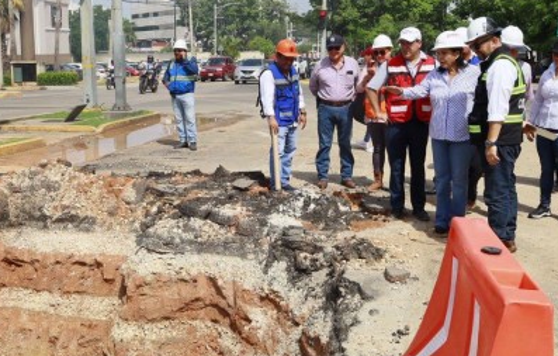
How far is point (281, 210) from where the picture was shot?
253 inches

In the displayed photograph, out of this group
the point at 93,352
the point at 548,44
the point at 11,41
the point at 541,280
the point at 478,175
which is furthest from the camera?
the point at 11,41

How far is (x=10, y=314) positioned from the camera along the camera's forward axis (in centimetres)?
591

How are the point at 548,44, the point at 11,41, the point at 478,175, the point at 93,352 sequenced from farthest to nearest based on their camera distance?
the point at 11,41, the point at 548,44, the point at 478,175, the point at 93,352

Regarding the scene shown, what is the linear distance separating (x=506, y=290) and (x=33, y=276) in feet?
15.5

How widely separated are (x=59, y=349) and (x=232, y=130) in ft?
29.7

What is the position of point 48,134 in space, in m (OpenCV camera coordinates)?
(-4.51, -0.86, 13.32)

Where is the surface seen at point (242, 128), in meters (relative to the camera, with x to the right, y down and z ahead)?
(-0.79, -1.07, 14.69)

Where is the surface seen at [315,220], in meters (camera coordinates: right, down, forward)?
(0.33, 0.38, 6.26)

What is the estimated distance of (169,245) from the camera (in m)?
5.78

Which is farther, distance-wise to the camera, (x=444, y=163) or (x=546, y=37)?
(x=546, y=37)

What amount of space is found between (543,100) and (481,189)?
67.3 inches

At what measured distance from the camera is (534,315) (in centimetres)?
226

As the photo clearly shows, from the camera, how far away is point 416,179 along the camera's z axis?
247 inches

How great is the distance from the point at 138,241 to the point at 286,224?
4.25ft

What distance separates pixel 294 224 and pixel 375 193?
5.06 ft

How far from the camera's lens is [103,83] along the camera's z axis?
37.7 meters

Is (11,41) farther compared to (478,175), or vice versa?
(11,41)

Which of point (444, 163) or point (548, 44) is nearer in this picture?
point (444, 163)

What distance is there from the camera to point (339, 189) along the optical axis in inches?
296

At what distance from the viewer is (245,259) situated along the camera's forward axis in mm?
5566

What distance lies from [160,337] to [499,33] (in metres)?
3.57

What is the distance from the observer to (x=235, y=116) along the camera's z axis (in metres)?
18.0
